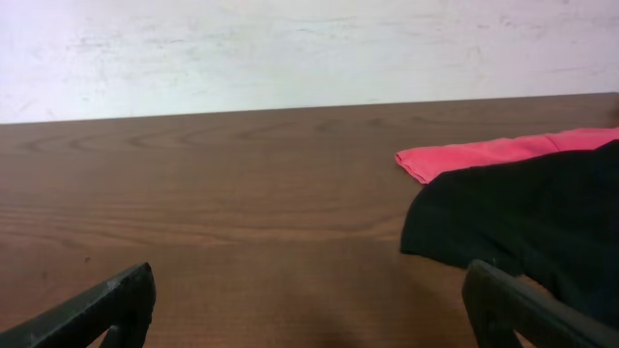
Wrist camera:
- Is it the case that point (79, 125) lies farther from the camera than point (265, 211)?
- yep
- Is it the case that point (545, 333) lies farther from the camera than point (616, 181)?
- nope
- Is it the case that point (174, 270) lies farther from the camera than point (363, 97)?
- nope
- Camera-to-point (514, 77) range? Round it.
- 57 cm
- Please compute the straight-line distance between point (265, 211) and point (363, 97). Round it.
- 34 cm
